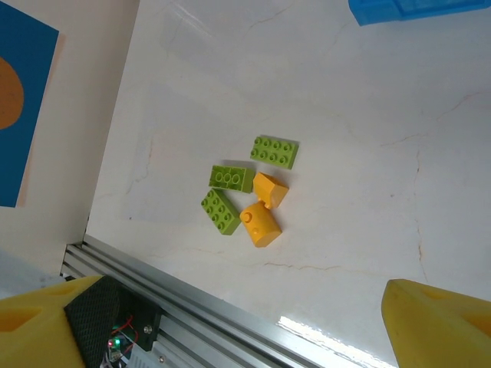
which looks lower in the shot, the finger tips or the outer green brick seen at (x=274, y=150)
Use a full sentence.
In the shot, the finger tips appear lower than the outer green brick seen at (x=274, y=150).

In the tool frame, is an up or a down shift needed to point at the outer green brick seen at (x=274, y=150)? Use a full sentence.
For pointing at the outer green brick seen at (x=274, y=150), the required vertical shift in gripper coordinates is down.

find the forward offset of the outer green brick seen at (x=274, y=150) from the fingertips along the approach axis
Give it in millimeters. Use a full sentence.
Only counting the approach direction, the outer green brick seen at (x=274, y=150) is forward of the fingertip plane by 295 millimeters.

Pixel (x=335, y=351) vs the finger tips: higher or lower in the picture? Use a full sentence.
Pixel (x=335, y=351) is lower in the picture.

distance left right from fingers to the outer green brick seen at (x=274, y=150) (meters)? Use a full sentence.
Laterally, the outer green brick seen at (x=274, y=150) lies away from the gripper tips by 0.034 meters to the right.

